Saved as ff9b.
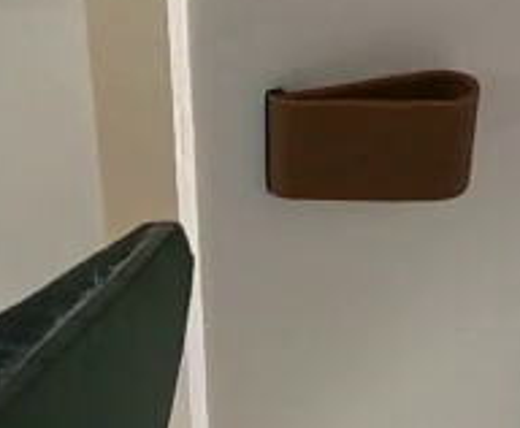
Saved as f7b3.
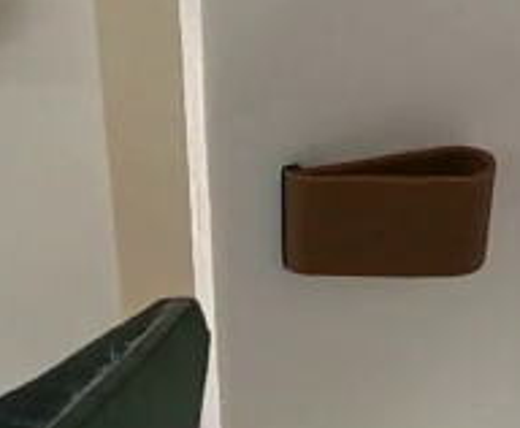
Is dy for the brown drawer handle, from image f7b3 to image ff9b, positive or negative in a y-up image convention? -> Positive.
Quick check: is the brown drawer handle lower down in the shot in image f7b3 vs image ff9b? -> Yes.
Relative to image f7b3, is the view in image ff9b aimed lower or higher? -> Lower.
